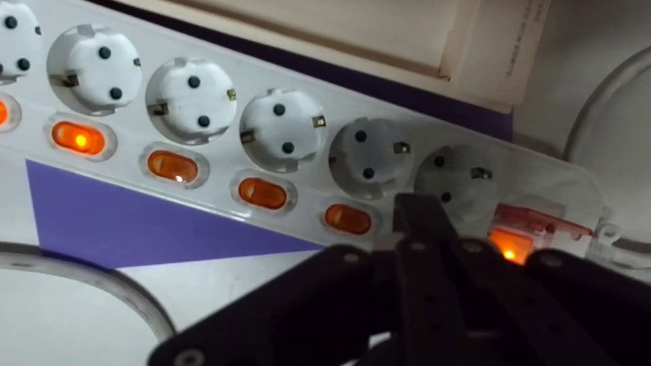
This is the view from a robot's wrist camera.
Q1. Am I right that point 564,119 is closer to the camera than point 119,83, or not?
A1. No

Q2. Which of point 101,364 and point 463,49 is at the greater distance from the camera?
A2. point 101,364

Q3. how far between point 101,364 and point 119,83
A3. About 0.154 m.

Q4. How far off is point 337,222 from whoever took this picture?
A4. It's roughly 0.225 m from the lens.

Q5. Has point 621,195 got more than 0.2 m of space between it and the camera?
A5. Yes

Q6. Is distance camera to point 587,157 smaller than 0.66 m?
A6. Yes

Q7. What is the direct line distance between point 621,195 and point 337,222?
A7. Straight line: 0.174 m.

